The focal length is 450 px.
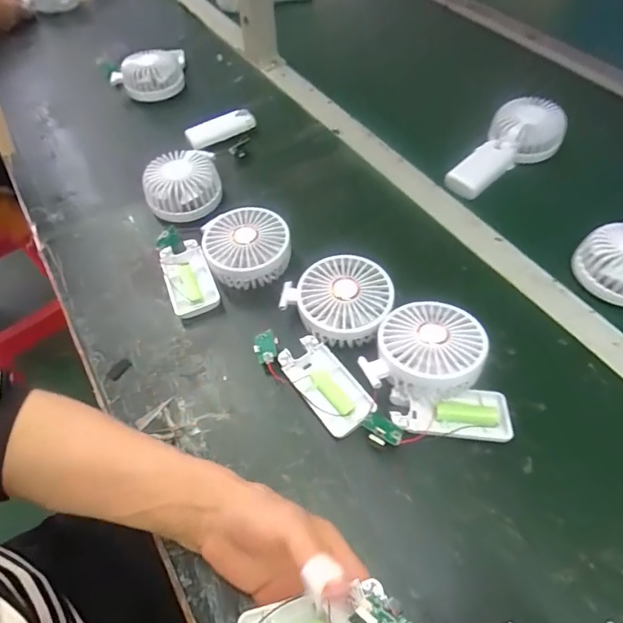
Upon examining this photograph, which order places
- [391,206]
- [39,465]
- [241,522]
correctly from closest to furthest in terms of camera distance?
[241,522] → [39,465] → [391,206]

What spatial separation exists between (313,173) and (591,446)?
41.5cm

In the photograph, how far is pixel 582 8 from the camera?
1052 millimetres

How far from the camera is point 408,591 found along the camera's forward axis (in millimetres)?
317

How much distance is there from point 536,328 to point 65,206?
0.555m

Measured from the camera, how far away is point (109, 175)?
59.3cm

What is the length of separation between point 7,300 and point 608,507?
1590 millimetres

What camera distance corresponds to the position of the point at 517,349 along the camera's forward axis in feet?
1.371

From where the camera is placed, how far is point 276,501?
0.874 feet

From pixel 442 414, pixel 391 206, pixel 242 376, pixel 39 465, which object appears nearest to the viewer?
pixel 39 465

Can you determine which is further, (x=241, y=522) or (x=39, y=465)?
(x=39, y=465)

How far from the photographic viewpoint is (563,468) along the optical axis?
357 mm

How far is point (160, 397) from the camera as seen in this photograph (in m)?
0.404

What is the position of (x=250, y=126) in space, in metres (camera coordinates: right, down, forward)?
(-0.085, -0.257, 0.623)

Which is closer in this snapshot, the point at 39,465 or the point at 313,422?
the point at 39,465

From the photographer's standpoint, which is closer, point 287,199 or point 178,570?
point 178,570

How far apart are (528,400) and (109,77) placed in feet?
2.408

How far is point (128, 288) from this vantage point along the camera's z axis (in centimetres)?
48.5

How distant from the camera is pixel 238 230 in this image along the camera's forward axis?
1.502 ft

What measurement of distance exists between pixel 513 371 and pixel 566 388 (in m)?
0.045

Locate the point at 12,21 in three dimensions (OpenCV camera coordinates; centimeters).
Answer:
(-61.5, -59.7, 92.4)

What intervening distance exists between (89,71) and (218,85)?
0.677ft

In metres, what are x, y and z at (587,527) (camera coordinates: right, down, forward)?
(0.204, 0.159, 0.331)
